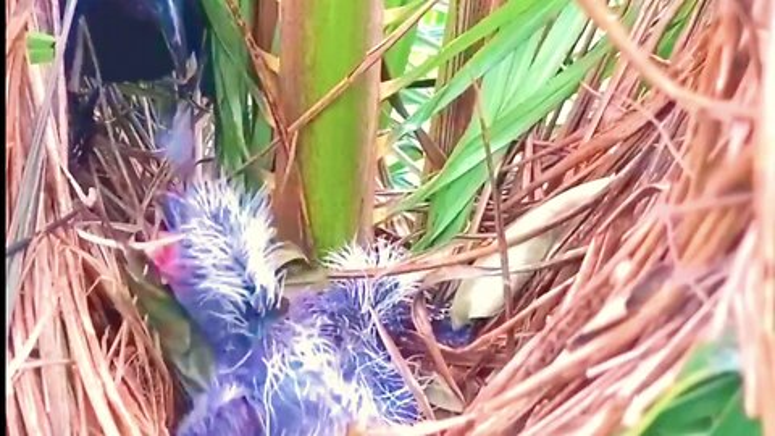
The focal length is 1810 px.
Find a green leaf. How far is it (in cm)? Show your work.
Pixel: (501, 136)
Endpoints: (418, 244), (604, 44)
Span in pixels = √((604 - 418)² + (244 - 44)²) = 273 px
Physical span ≈ 8.0 cm
Distance from the camera = focal length × physical span / span in pixels = 1810 × 8.0 / 273 = 53.0 cm
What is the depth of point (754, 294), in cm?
41.1
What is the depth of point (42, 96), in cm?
53.0
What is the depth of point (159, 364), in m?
0.54
